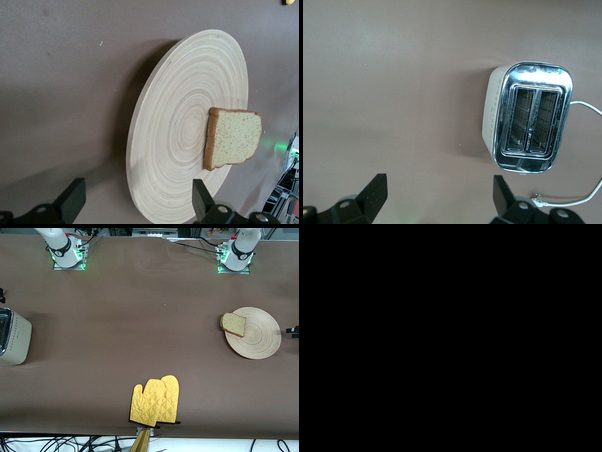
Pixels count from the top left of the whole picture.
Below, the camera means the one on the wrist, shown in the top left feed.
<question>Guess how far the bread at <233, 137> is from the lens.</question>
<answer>In camera coordinates, the bread at <233, 137> has a depth of 34.1 cm.</answer>
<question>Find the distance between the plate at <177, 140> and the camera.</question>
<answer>The depth of the plate at <177, 140> is 27.9 cm.</answer>
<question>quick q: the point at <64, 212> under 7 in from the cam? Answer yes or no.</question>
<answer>yes</answer>
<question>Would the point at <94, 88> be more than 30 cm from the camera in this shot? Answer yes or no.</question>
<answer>no</answer>
